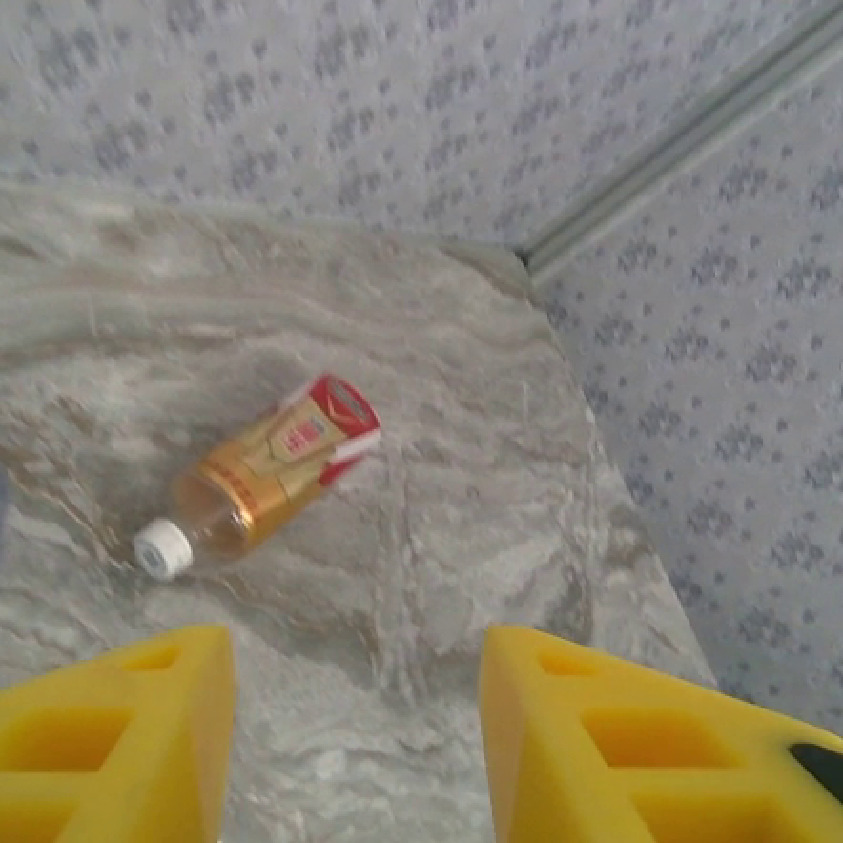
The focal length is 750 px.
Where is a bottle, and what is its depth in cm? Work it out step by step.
Pixel: (262, 475)
Opposite edges: (223, 442), (282, 524)
Apparent span = √((282 − 223)² + (524 − 442)²) = 101 px
Actual span ≈ 6.1 cm
Depth = focal length × actual span / apparent span = 750 × 6.1 / 101 = 45.3 cm
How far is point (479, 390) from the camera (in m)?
0.714
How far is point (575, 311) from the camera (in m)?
0.901
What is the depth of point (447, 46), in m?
0.564
